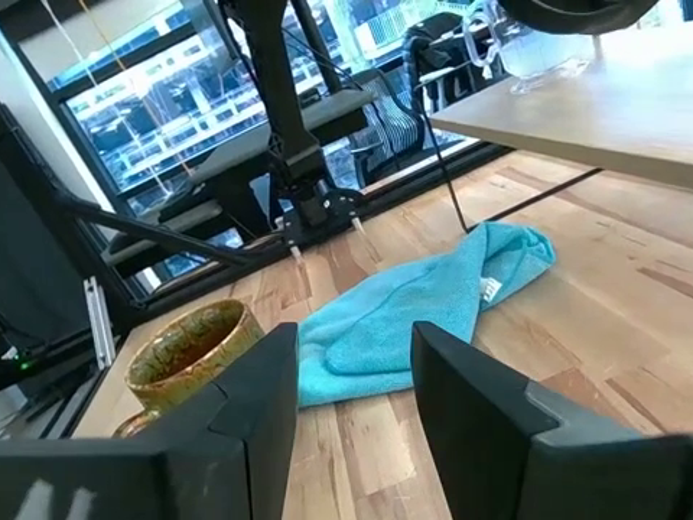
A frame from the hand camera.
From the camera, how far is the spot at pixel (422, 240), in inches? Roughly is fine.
24 in.
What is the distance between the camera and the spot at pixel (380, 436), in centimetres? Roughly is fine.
34 cm.
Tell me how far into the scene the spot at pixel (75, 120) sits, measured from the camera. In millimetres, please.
3239 mm.
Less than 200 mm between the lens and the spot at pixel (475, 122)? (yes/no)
No.
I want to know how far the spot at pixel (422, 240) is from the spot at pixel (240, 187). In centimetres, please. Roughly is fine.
58 cm.
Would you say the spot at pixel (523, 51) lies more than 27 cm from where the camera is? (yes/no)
Yes.
